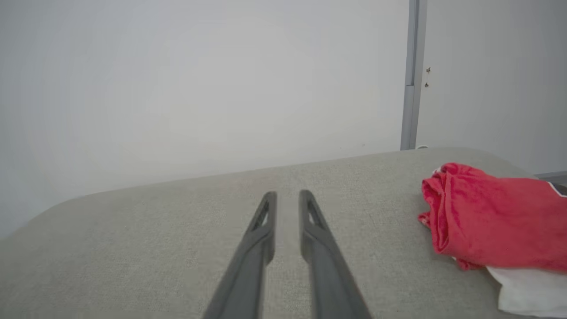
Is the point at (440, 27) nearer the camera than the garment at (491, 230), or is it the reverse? It looks like the garment at (491, 230) is nearer.
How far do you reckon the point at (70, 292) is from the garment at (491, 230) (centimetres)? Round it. The distance is about 49 cm.
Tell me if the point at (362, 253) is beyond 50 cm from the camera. No
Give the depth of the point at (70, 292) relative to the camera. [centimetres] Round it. The point at (70, 292) sits about 27 cm away.
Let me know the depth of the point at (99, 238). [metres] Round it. Roughly 0.36 m.
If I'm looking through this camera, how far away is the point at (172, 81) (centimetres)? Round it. Maybe 54 cm.
